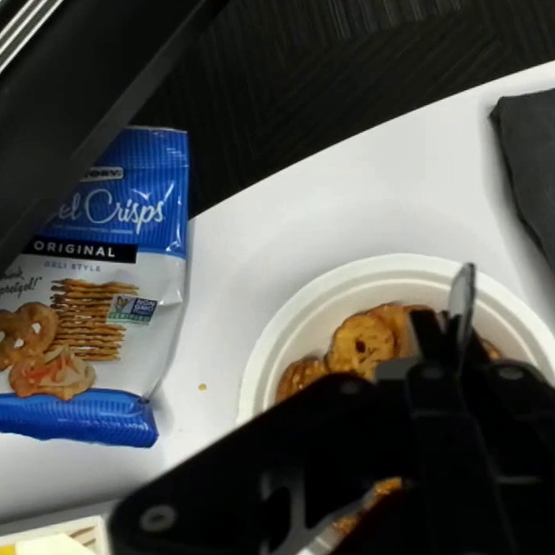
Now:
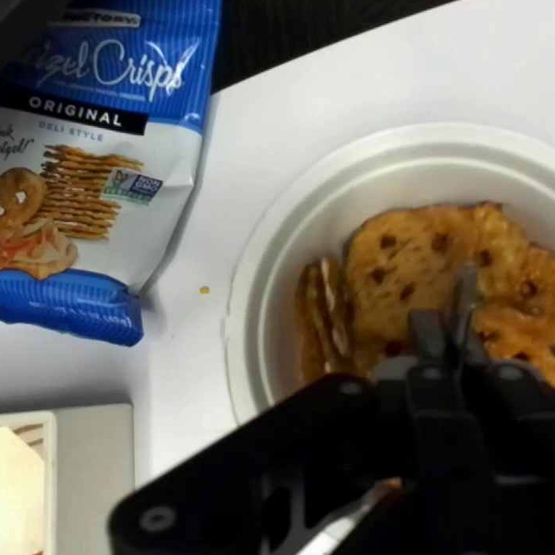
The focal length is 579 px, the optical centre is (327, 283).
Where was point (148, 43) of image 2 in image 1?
[132, 189]
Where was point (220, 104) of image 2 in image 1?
[196, 228]
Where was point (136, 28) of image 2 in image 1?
[121, 179]
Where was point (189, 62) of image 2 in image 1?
[167, 200]
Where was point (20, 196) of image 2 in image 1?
[35, 327]
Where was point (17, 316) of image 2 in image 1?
[48, 431]
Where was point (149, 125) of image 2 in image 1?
[139, 254]
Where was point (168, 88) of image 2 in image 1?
[152, 223]
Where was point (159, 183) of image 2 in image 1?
[154, 303]
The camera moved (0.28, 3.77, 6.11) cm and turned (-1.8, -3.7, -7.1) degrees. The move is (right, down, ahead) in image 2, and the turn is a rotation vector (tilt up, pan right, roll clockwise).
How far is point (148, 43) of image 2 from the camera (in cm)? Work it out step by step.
Same point in image 1: (132, 189)
Lens distortion: small
With the camera's turn undone = (132, 189) rotated by (1.8, 3.7, 7.1) degrees = (186, 151)
Shift in y = 151 - 43 = 108 px
Pixels from centre = 151 - 283 = -132 px
Depth = (focal length * move down - pixels from centre * move ahead) / shift = (579 * 3.77 - (-132) * 6.11) / 108 = (2182.83 - (-806.52)) / 108 = 2989.35 / 108 = 27.7 cm
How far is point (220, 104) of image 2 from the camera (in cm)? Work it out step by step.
Same point in image 1: (196, 228)
Lens distortion: small
With the camera's turn undone = (196, 228) rotated by (1.8, 3.7, 7.1) degrees = (243, 197)
Shift in y = 197 - 104 = 93 px
Pixels from centre = 197 - 283 = -86 px
Depth = (focal length * move down - pixels from centre * move ahead) / shift = (579 * 3.77 - (-86) * 6.11) / 93 = (2182.83 - (-525.46)) / 93 = 2708.29 / 93 = 29.1 cm
